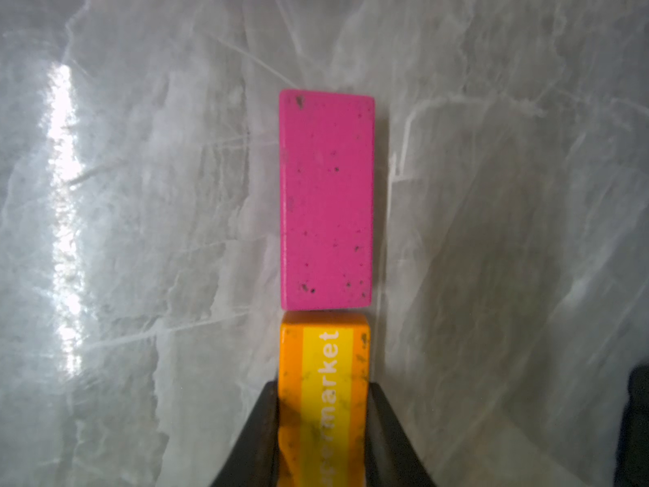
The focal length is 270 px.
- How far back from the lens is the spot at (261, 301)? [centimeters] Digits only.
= 9.5
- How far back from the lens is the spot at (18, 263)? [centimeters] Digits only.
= 8.0
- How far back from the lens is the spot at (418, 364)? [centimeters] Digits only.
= 10.9
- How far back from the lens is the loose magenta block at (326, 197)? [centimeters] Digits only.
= 7.9
